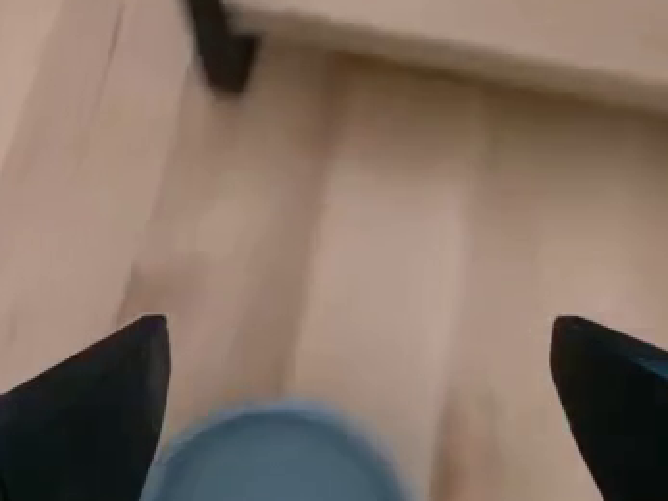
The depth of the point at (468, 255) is 181 mm.
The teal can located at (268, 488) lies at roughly 136 mm from the camera.
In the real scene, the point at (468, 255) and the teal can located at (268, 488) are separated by 86 mm, point to point.
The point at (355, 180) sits 184 mm from the camera.
